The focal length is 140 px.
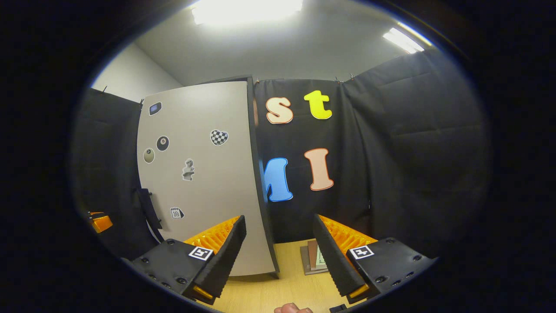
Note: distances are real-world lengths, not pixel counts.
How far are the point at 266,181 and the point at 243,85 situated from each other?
2.092ft

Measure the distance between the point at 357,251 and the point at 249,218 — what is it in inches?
13.29

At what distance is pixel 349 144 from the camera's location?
93.3 centimetres

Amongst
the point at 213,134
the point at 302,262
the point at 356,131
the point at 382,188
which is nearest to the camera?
the point at 213,134

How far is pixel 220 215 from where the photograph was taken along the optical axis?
1.125ft

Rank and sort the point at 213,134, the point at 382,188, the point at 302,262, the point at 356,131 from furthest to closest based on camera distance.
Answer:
the point at 356,131 > the point at 382,188 > the point at 302,262 > the point at 213,134

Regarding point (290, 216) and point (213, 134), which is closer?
point (213, 134)

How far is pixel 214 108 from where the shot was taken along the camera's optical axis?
0.342 m

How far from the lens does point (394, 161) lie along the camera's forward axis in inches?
25.92

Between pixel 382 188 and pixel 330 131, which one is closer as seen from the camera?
pixel 382 188

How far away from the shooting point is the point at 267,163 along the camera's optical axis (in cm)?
86.7

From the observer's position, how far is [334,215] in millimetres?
920

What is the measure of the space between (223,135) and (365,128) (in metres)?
0.949

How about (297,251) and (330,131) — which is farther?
(330,131)

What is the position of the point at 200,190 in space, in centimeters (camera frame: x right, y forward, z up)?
(-21.9, 33.9, -9.6)

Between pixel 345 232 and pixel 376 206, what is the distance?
3.089 feet

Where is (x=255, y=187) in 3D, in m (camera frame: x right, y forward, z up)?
(-0.061, 0.351, -0.081)

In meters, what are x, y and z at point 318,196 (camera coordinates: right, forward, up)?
(0.280, 0.916, -0.292)

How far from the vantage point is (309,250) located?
59.3 centimetres

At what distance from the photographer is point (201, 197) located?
1.114 feet

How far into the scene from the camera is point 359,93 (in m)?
0.841

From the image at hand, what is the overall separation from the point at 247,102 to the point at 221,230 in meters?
0.358

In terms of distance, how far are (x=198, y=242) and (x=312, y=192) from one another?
0.908 metres
